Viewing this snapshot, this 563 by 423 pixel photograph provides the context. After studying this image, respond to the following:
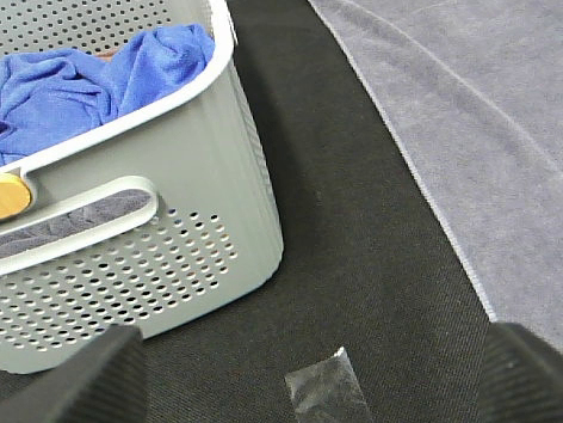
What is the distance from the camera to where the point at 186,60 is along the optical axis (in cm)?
51.0

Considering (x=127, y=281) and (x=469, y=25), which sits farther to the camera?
(x=469, y=25)

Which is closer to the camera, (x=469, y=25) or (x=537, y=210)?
(x=537, y=210)

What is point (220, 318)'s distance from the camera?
0.44 meters

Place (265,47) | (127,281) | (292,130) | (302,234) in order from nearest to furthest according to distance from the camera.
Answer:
(127,281)
(302,234)
(292,130)
(265,47)

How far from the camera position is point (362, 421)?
36.9 cm

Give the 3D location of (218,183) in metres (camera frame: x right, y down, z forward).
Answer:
(-0.038, -0.017, 0.357)

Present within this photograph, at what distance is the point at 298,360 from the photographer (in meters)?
0.41

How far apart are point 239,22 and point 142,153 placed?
434mm

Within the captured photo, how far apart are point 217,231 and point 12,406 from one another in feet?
0.97

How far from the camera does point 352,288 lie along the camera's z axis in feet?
1.41

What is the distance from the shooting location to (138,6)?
2.020 ft

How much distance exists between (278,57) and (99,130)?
37.5cm

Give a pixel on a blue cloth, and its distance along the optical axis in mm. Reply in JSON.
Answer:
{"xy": [65, 81], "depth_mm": 563}

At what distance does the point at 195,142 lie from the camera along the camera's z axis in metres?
0.33

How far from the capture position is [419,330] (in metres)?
0.40

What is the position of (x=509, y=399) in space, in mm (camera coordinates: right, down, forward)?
(41, 34, 105)

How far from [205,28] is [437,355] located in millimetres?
377
